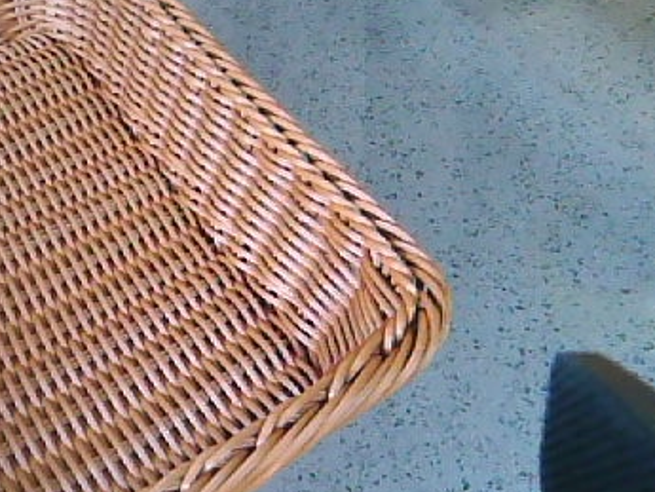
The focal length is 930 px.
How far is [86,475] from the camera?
31.2cm

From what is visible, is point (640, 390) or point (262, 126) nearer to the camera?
point (640, 390)

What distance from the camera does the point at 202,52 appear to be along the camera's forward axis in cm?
36.9

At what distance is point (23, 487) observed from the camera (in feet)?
1.014

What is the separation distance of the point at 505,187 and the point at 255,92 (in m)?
0.118

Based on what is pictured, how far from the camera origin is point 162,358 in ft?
1.107

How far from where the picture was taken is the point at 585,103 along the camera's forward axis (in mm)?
427

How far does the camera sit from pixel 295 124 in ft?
1.112

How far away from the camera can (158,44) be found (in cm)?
39.3

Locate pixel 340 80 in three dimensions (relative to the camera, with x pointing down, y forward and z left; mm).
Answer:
(-81, 451, -7)

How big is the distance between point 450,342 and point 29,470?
155 millimetres

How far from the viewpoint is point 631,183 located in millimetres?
394

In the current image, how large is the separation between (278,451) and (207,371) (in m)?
0.085

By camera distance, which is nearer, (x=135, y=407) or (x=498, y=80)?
(x=135, y=407)

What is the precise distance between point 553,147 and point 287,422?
20.8 cm

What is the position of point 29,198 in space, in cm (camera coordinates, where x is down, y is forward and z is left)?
(-2.0, 39.7, 12.8)

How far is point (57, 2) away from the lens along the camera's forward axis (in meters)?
0.462

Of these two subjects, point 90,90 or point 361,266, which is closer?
point 361,266

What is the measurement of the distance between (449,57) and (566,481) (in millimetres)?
375

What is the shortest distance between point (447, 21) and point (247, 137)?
0.171m

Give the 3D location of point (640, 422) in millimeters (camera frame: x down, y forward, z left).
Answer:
(16, 89, -29)

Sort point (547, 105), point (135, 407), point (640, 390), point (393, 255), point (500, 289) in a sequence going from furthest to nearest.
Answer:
point (547, 105) → point (500, 289) → point (135, 407) → point (393, 255) → point (640, 390)

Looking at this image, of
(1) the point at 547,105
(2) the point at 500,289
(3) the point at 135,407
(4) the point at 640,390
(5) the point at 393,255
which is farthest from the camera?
(1) the point at 547,105
